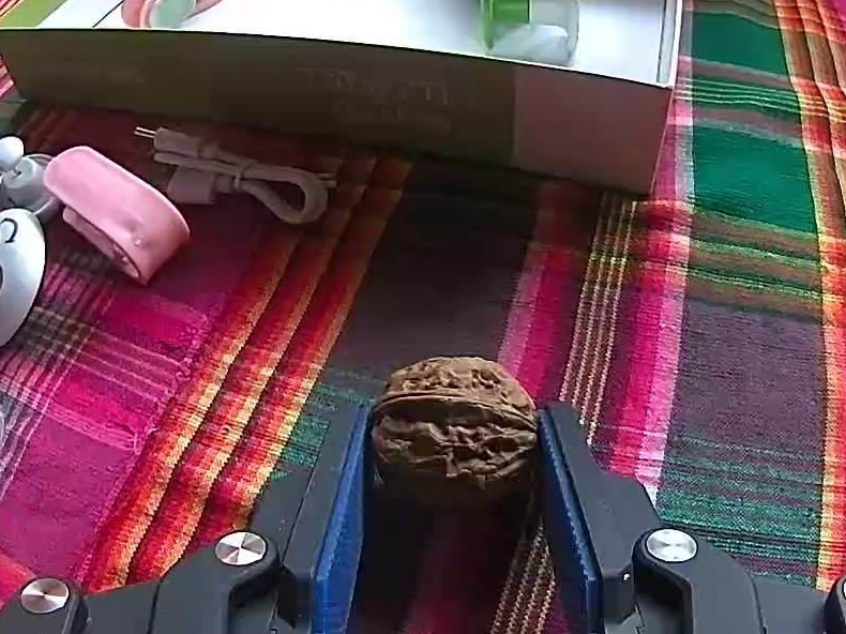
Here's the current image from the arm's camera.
the walnut at (453,435) breadth ... 3 cm.
the pink clip at (115,208) depth ... 15 cm.
range to the walnut at (453,435) ... 11 cm.
est. distance the pink clip at (115,208) to the walnut at (453,435) ... 10 cm.
